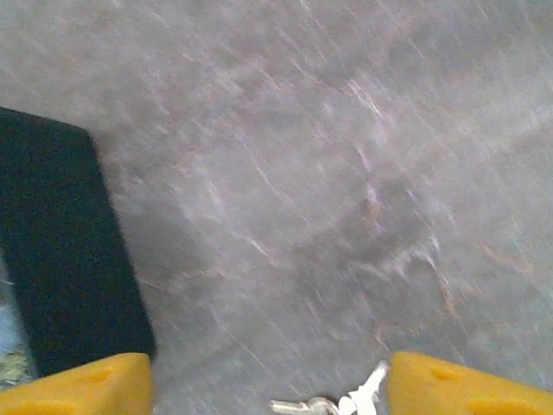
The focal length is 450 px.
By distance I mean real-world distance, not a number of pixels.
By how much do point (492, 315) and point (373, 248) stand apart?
0.172 feet

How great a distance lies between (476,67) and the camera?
17.8cm

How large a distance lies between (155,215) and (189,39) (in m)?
0.083

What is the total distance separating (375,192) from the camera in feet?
0.615

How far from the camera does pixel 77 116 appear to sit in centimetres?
22.0

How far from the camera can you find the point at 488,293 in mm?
178

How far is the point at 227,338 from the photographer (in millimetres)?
203

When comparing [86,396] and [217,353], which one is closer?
[86,396]

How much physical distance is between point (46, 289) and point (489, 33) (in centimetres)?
19.2

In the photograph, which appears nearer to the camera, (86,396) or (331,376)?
(86,396)

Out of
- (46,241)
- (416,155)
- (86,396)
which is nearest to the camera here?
(86,396)

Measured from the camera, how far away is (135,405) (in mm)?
81

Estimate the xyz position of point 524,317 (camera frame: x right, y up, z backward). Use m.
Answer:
(0.096, -0.043, -0.175)

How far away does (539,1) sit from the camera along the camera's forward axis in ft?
0.566

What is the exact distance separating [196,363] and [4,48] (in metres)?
0.189

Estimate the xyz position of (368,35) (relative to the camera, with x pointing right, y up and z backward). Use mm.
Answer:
(38, 72, -187)

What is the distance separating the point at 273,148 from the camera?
197 millimetres

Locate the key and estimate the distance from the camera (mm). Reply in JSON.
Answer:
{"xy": [360, 402], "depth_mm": 189}
